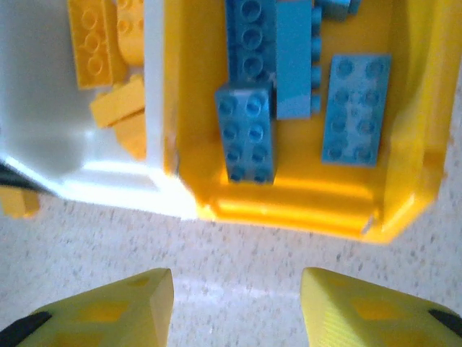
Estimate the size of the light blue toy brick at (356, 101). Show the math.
Real size ≈ 6.2 cm
Edge pixels: (350, 164), (362, 55)
Size in the image = sqrt((362 - 350)^2 + (164 - 55)^2) = 110 px
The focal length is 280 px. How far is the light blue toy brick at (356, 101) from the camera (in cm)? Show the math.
Depth = focal length * real size / size in the image = 280 * 6.2 / 110 = 15.8 cm
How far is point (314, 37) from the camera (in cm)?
15.2
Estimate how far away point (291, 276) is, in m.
0.218
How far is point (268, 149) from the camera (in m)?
0.170
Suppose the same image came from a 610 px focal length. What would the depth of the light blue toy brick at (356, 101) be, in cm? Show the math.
Depth = focal length * real size / size in the image = 610 * 6.2 / 110 = 34.4 cm
